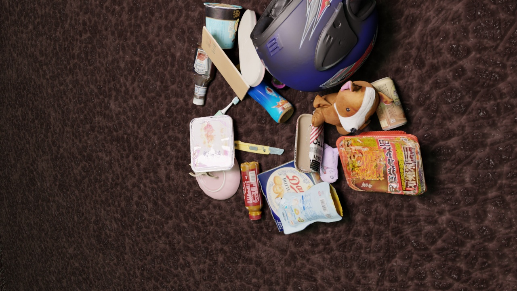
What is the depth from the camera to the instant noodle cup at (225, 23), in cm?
109.2
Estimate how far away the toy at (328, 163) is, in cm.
98.4
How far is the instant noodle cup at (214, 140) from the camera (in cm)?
116.2
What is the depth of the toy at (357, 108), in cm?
86.5
